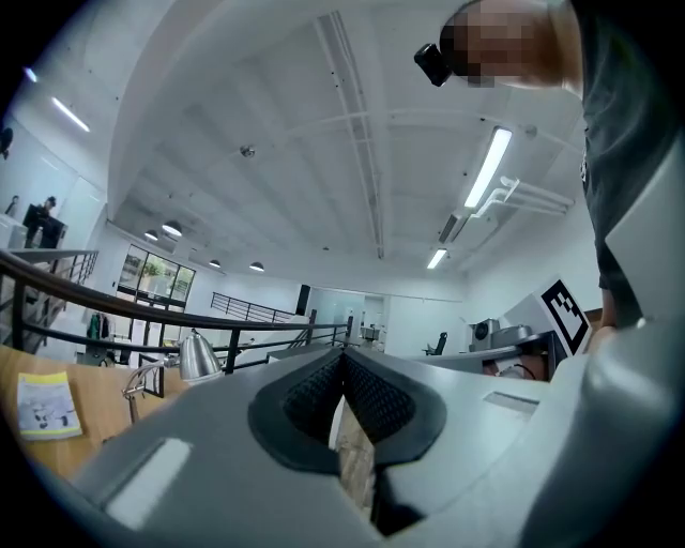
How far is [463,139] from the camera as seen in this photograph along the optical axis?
1.49 metres

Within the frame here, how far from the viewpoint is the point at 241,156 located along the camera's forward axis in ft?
8.05

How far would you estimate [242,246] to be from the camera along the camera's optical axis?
6.85 m

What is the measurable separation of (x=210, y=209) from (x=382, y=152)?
535.7cm

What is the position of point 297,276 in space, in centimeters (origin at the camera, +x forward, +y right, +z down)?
(628.0, -180.7, 21.6)

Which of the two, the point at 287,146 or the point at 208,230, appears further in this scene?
the point at 208,230

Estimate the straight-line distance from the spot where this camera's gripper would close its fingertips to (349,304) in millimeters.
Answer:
6190

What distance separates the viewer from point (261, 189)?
338.9 centimetres

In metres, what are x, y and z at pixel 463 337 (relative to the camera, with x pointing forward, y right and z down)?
(4.301, 3.939, 2.161)

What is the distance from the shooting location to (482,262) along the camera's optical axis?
12.749ft

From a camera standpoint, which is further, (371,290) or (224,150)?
(371,290)

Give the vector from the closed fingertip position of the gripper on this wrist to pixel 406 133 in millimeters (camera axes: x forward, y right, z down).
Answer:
(1585, 847, -1911)

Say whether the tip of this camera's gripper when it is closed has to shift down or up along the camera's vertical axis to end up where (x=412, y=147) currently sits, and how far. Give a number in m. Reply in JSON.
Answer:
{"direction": "up", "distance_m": 1.832}

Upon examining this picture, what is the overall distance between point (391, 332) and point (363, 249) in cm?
302.0

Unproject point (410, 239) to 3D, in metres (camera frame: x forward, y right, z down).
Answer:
(4.304, 1.914, -0.904)

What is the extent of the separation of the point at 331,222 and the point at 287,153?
2.18 m

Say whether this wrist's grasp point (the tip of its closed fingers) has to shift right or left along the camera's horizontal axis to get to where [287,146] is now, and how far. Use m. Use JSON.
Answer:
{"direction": "left", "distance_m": 0.933}

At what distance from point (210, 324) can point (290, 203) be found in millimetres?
3554

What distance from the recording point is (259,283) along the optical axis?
6.59 m

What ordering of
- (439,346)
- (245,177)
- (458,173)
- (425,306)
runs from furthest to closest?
1. (425,306)
2. (439,346)
3. (245,177)
4. (458,173)

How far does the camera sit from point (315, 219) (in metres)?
4.36

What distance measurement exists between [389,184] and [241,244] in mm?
6770

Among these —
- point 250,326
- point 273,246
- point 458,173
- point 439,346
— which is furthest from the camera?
point 273,246

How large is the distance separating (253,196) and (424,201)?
4.03 metres

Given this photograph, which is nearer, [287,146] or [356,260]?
[287,146]

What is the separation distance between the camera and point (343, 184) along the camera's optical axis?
2973 millimetres

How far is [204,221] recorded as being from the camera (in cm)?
492.7
